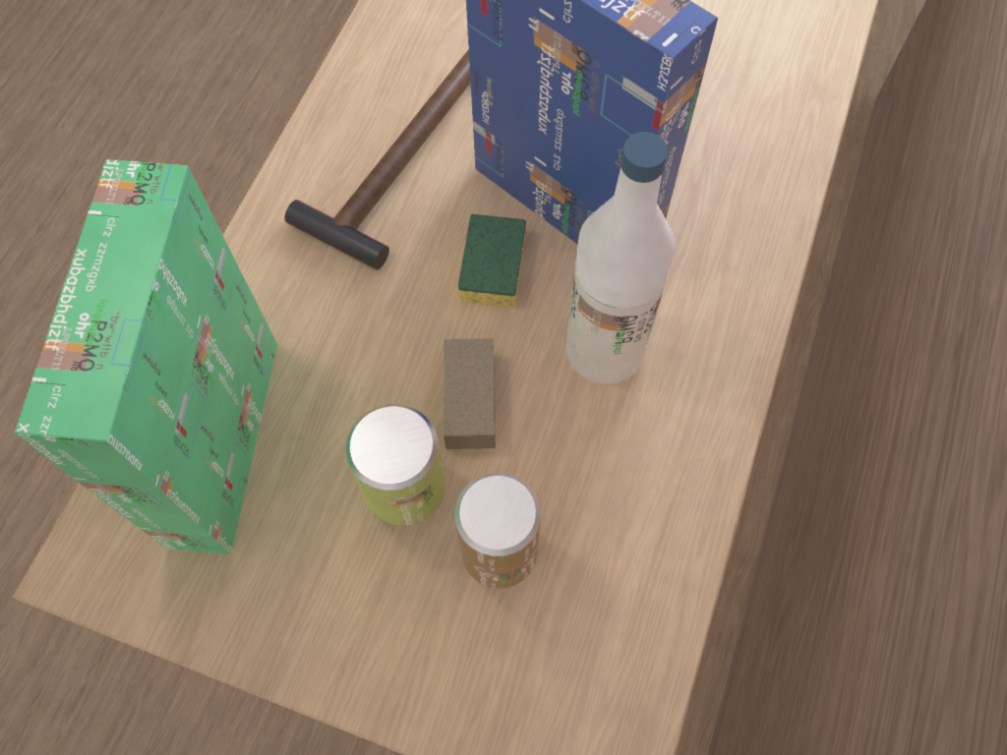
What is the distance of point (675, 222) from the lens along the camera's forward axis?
96.9 centimetres

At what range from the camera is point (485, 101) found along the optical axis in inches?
34.88

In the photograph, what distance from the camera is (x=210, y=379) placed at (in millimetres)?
740

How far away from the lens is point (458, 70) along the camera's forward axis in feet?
3.360

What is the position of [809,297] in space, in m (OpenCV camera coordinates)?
(0.619, -0.162, 1.899)

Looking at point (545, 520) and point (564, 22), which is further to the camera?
point (545, 520)

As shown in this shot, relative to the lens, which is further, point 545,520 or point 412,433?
point 545,520

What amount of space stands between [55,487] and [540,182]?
4.129 feet

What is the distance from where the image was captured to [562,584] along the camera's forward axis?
81.4 centimetres

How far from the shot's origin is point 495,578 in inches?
30.49

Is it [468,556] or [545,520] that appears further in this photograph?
[545,520]

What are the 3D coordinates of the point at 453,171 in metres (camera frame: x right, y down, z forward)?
(-0.053, -0.219, 0.999)

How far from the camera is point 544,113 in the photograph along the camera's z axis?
32.65 inches

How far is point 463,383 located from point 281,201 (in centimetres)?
30.2

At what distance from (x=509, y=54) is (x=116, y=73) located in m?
1.681

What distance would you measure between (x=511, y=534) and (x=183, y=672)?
1.119 meters

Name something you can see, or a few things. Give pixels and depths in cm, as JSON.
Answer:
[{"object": "box", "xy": [469, 394], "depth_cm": 85.2}]

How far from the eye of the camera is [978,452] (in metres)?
0.785
